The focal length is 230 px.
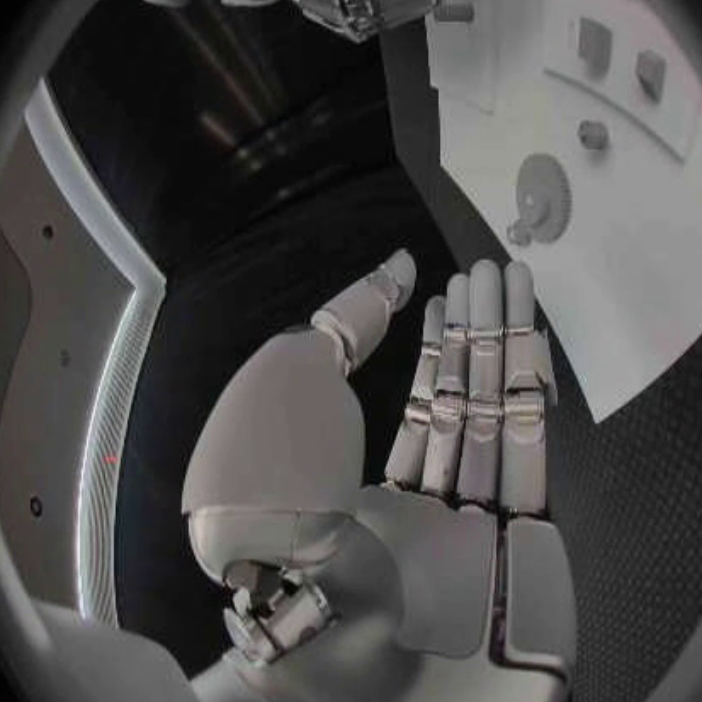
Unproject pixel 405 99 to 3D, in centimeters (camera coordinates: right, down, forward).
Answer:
(10.7, -44.5, 38.2)

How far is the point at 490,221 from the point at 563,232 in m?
0.13

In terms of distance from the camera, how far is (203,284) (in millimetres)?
1314

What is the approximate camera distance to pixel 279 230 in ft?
4.06

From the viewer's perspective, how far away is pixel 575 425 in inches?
6.04

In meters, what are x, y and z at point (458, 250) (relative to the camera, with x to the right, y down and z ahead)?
(0.200, -0.154, 0.389)

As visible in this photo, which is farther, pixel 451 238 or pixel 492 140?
pixel 451 238

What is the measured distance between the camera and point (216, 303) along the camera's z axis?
3.797ft

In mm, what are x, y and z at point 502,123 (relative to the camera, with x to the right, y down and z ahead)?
(142, -181, 151)

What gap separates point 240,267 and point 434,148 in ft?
3.88

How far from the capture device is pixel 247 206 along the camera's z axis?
1.27m

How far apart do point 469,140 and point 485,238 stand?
111 mm

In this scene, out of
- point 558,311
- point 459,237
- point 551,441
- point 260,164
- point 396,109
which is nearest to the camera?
point 558,311

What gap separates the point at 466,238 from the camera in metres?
0.34

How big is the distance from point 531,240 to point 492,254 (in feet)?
0.33

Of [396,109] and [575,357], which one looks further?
[396,109]

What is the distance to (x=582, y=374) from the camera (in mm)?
135

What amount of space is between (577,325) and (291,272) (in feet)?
3.43

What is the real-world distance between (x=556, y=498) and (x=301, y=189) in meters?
1.51

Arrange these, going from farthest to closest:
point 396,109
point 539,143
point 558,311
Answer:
point 396,109 > point 558,311 > point 539,143

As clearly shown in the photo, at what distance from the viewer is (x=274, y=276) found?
1066 millimetres

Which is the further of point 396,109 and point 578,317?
point 396,109

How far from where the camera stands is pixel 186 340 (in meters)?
1.12
